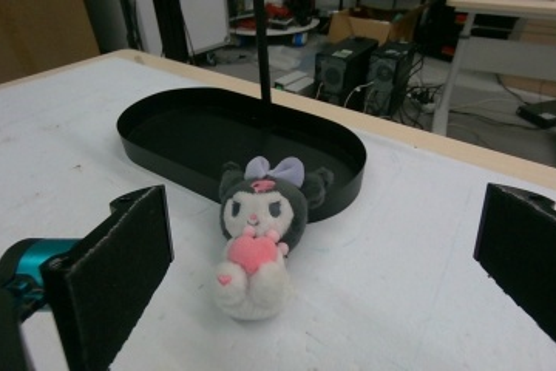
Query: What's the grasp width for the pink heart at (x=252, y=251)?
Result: I'd put it at 2.7cm.
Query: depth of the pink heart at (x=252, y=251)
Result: It's 20.6cm away.
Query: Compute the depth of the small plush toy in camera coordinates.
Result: That's 23.3cm.
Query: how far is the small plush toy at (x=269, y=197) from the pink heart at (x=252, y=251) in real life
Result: Around 4.3cm.
